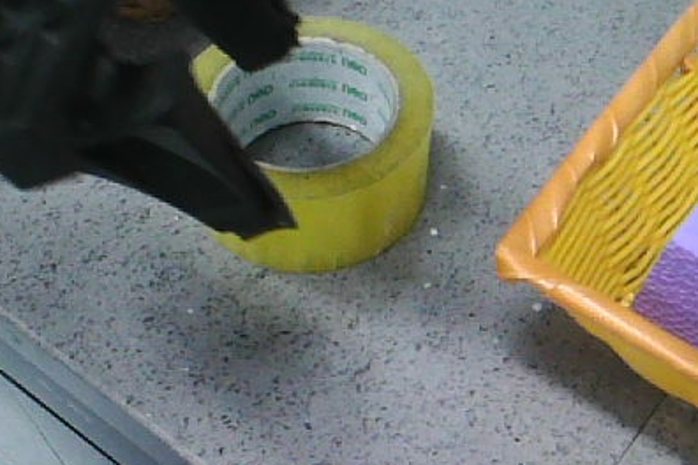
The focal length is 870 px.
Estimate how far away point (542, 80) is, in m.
0.441
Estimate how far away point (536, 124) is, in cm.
42.5
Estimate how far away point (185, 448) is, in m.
0.335
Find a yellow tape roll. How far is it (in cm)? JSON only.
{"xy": [348, 76], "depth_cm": 39.9}
